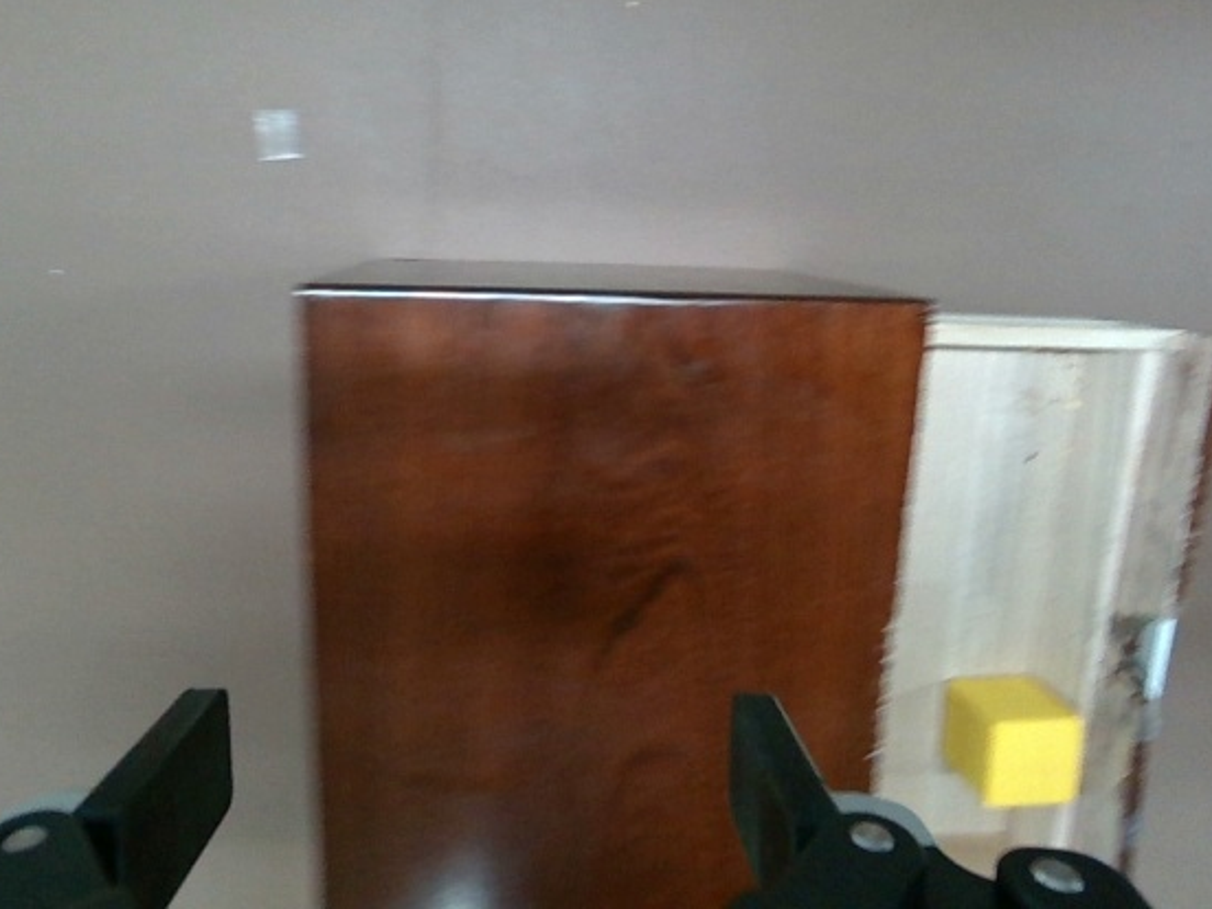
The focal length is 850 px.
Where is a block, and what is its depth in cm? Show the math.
Position in the image: (1015, 738)
Endpoints: (1014, 677), (1014, 806)
Span in pixels = 806 − 677 = 129 px
Real span ≈ 6.7 cm
Depth = focal length × real span / span in pixels = 850 × 6.7 / 129 = 44.1 cm
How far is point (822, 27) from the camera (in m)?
0.523
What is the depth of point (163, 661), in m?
0.587
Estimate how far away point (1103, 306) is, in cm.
56.4
